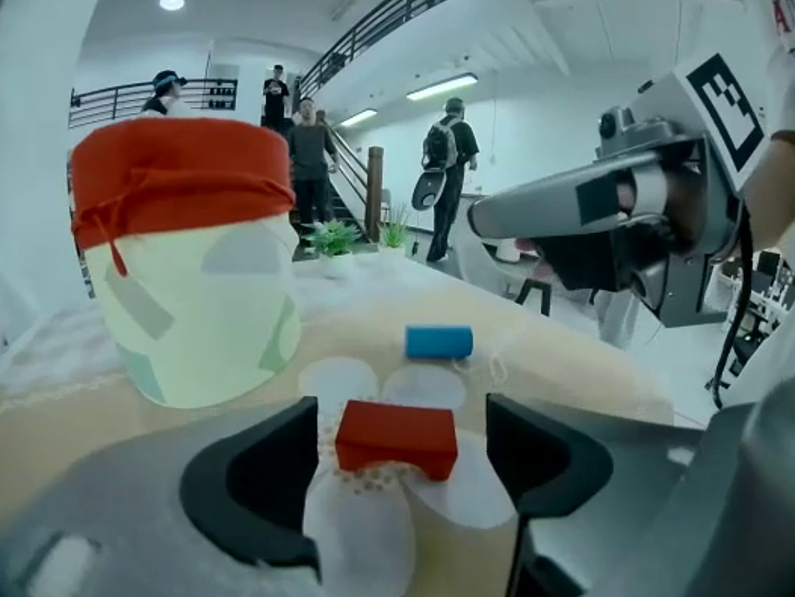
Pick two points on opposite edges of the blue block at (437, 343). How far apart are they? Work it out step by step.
Physical size ≈ 6.3 cm
Edges: (404, 343), (473, 343)
Size in the image = 473 - 404 = 69 px
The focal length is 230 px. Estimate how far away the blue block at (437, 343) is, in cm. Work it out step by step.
Distance from the camera = focal length × physical size / size in the image = 230 × 6.3 / 69 = 21.0 cm
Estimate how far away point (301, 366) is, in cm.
18.5
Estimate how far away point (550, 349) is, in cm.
22.3
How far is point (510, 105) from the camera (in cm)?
233.5
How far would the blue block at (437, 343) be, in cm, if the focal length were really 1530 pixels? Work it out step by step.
Distance from the camera = focal length × physical size / size in the image = 1530 × 6.3 / 69 = 139.7 cm
